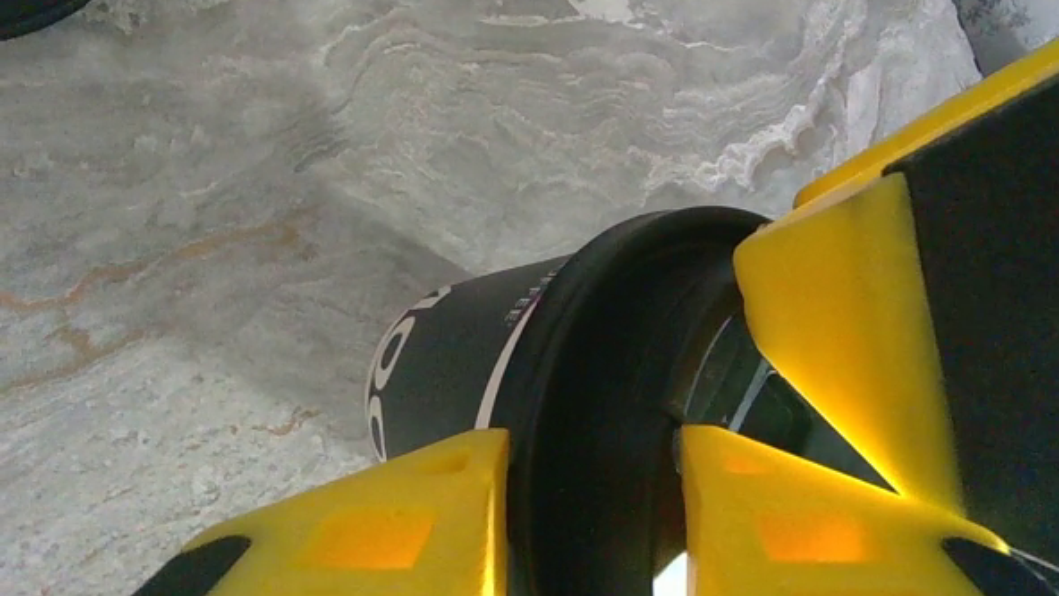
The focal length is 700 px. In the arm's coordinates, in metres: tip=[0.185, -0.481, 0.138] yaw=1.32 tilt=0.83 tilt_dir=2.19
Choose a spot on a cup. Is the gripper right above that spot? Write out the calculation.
Cup: pixel (439, 367)
Spot straight below the gripper: (591, 471)
Offset right in the image ≈ 0.002 m
Offset up in the image ≈ 0.010 m
Image right, in the arm's axes = (cos(yaw), sin(yaw)) = (cos(1.32), sin(1.32)) = (0.248, 0.969)
Image up, in the arm's axes = (-sin(yaw), cos(yaw)) = (-0.969, 0.248)
Move = offset right × image right + offset up × image up = 0.002 × (0.248, 0.969) + 0.010 × (-0.969, 0.248) = (-0.009, 0.004) m
New position = tip + move = (0.185, -0.481) + (-0.009, 0.004) = (0.176, -0.477) m
Length of the move = √((-0.009)² + 0.004²) = 0.010 m
Lined up (within 0.02 m)? 0.010 < 0.02, so yes
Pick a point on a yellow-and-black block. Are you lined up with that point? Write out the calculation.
Yellow-and-black block: pixel (966, 242)
Spot straight below the gripper: (591, 471)
Offset right in the image ≈ 0.007 m
Offset up in the image ≈ 0.026 m
Image right, in the arm's axes = (cos(yaw), sin(yaw)) = (cos(1.32), sin(1.32)) = (0.248, 0.969)
Image up, in the arm's axes = (-sin(yaw), cos(yaw)) = (-0.969, 0.248)
Move = offset right × image right + offset up × image up = 0.007 × (0.248, 0.969) + 0.026 × (-0.969, 0.248) = (-0.023, 0.013) m
New position = tip + move = (0.185, -0.481) + (-0.023, 0.013) = (0.162, -0.468) m
Length of the move = √((-0.023)² + 0.013²) = 0.026 m
Lined up (within 0.02 m)? 0.026 ≥ 0.02, so no
